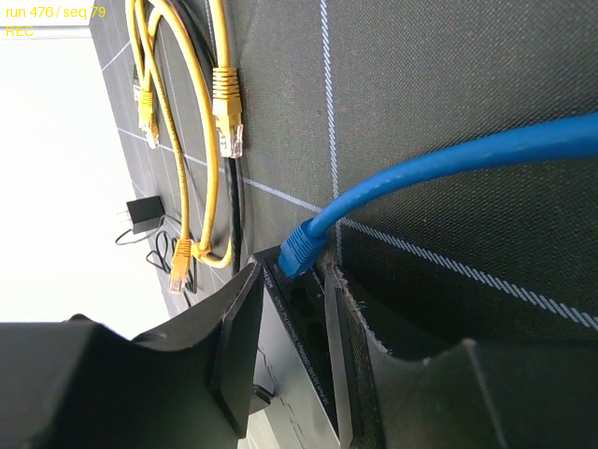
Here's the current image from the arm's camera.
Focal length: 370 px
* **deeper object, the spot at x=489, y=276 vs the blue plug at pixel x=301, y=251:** The blue plug at pixel x=301, y=251.
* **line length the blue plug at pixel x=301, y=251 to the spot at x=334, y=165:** 1.3 inches.
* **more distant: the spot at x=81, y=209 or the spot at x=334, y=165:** The spot at x=81, y=209.
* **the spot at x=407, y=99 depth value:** 3.8 inches.
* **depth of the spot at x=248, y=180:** 8.2 inches.
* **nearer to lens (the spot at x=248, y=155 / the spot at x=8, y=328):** The spot at x=8, y=328.
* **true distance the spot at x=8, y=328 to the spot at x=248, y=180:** 7.0 inches.
